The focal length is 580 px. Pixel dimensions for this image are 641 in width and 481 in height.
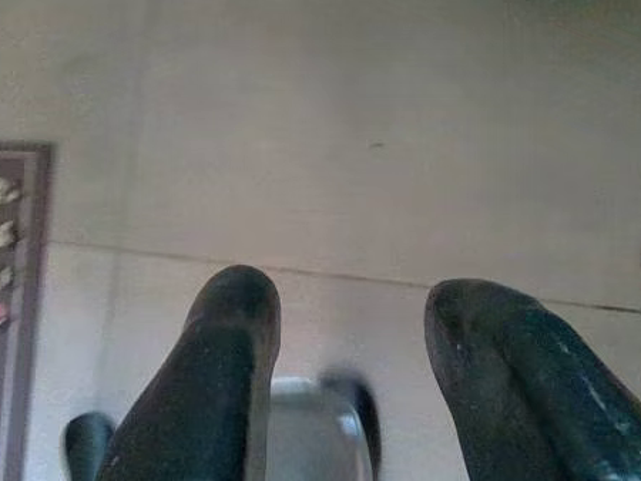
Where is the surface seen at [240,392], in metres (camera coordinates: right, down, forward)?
(-0.009, 0.017, 0.062)

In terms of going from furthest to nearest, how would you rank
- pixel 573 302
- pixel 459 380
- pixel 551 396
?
pixel 573 302, pixel 459 380, pixel 551 396

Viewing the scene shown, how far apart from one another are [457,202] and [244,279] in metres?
0.556

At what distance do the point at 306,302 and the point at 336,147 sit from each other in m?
0.173

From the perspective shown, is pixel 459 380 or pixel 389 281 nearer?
pixel 459 380

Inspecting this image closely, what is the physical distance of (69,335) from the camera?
0.642m

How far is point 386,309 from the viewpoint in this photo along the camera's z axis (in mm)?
612

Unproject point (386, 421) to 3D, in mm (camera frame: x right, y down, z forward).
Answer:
(68, 187, 592)

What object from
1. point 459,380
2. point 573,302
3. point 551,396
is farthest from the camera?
point 573,302

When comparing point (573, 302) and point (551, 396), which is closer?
point (551, 396)

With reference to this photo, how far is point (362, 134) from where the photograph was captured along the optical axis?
0.641m

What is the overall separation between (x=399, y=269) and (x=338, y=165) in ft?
0.432

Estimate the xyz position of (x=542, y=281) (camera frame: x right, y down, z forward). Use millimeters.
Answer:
(225, 42, 603)

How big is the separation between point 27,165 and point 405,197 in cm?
45.0

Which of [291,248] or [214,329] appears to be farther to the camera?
[291,248]

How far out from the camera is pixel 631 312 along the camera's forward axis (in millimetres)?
591

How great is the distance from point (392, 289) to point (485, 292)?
53.1 cm

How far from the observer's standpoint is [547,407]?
6.3 cm

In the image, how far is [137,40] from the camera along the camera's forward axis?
2.242ft

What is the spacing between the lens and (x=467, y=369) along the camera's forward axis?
83 millimetres

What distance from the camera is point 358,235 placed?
2.057ft

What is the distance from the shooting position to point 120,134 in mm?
669

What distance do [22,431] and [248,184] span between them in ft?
1.278
